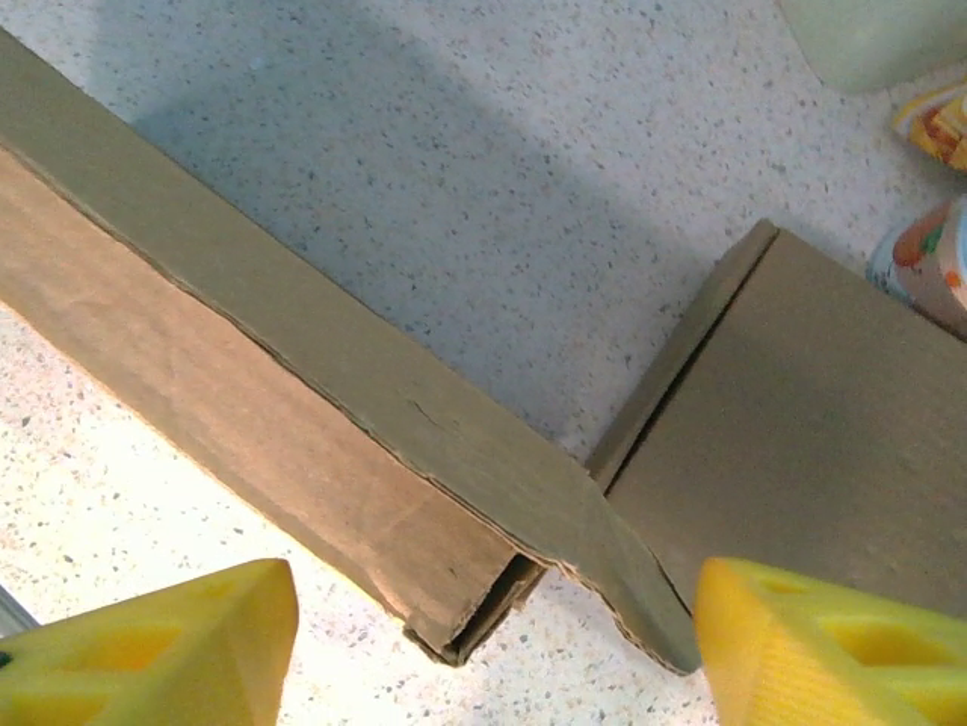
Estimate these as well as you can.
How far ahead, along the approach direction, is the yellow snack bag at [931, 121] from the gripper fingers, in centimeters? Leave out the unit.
24.5
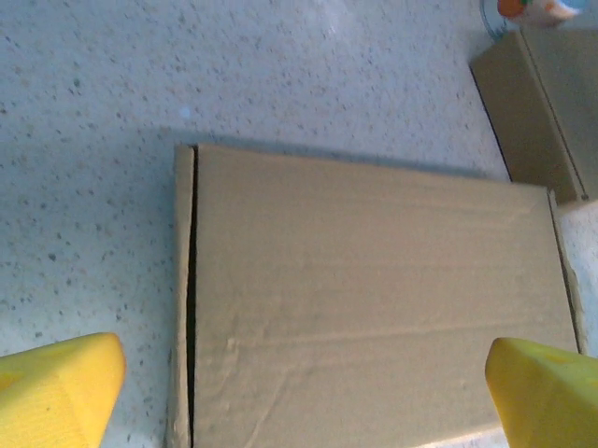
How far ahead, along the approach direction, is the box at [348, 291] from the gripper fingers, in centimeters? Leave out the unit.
9.4
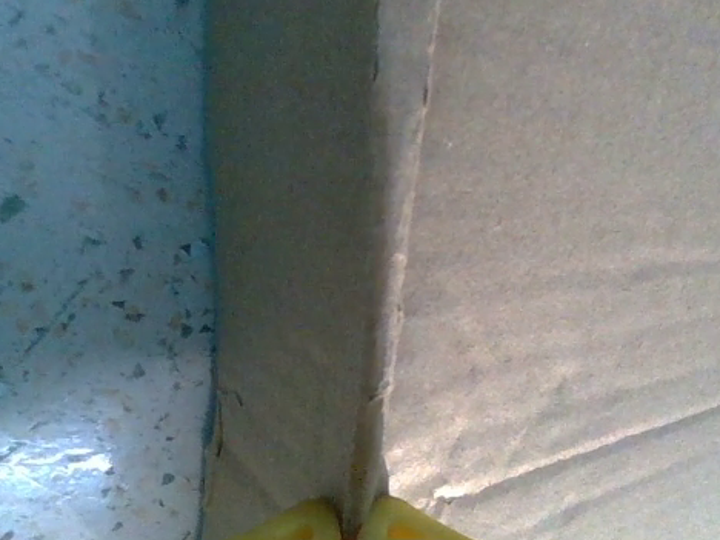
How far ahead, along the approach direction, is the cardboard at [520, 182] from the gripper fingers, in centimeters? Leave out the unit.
6.5
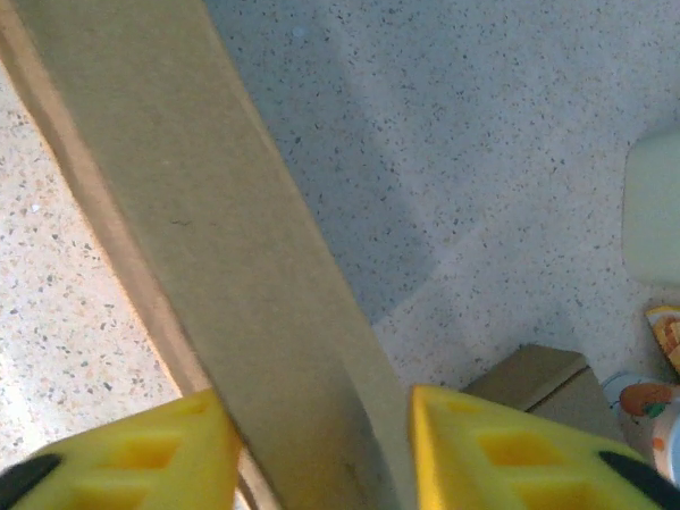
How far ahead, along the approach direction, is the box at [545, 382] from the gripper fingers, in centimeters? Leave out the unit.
13.3
